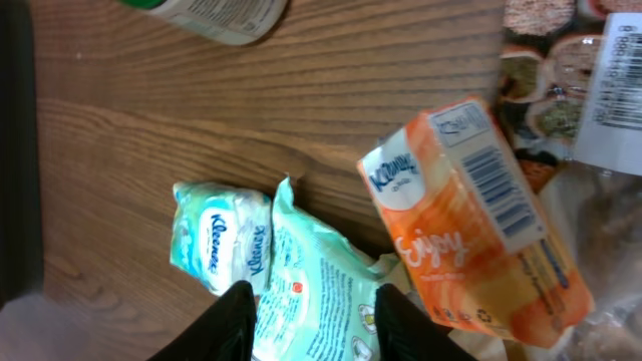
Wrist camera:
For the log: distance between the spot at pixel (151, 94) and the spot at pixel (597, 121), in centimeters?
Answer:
Around 26.0 cm.
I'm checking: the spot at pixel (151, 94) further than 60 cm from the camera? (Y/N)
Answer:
N
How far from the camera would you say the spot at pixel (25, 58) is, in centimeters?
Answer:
I'd say 33.2 cm.
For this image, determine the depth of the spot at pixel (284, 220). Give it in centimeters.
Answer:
That's 15.1 cm.
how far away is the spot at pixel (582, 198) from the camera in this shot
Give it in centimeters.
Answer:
Approximately 11.6 cm.
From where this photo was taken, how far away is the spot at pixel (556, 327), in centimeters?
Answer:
9.2 cm or so.
